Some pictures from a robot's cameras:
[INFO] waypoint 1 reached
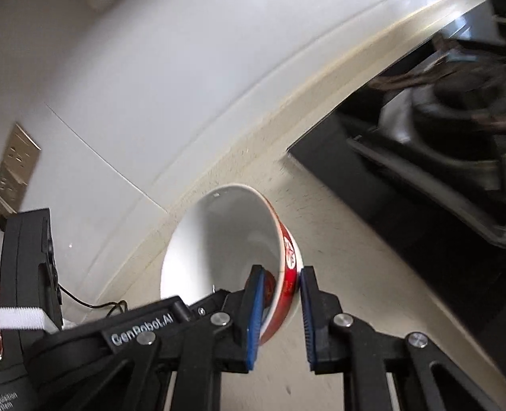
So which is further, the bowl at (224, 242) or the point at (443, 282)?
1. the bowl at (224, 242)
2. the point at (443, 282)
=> 1.
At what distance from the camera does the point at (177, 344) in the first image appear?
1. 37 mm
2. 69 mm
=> 2.
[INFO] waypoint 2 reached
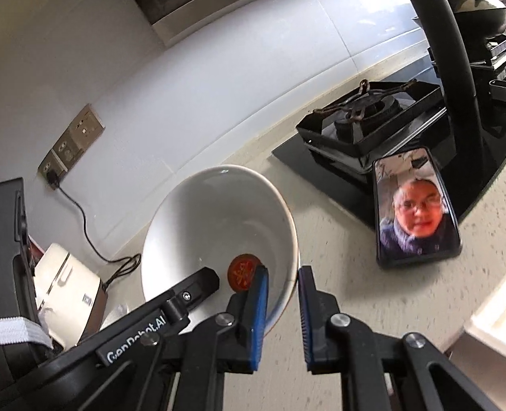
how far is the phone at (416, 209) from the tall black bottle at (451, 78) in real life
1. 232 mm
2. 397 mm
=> 1.
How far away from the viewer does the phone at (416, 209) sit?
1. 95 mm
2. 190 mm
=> 2.
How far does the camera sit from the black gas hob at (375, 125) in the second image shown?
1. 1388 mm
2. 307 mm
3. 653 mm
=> 2.
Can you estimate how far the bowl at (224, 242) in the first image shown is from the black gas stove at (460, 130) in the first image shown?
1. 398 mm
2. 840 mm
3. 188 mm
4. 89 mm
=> 3.
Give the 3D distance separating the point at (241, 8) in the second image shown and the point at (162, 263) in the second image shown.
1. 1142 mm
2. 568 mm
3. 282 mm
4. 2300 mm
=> 2.
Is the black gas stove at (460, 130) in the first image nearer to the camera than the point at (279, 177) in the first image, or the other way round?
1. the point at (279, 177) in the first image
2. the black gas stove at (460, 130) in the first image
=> 2.
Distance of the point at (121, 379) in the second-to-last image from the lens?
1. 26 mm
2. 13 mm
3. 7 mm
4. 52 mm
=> 4.
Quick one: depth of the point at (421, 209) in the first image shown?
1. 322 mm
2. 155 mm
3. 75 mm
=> 2.
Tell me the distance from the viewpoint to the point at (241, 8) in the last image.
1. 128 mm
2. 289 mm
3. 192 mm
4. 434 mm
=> 4.
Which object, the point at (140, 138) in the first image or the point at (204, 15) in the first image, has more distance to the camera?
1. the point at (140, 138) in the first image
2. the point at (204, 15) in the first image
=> 1.
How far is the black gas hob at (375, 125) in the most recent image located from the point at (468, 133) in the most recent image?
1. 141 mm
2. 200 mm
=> 1.
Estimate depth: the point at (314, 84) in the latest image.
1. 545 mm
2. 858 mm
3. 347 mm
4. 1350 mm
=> 1.
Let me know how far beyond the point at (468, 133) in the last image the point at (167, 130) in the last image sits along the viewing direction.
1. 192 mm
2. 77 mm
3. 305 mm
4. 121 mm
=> 3.
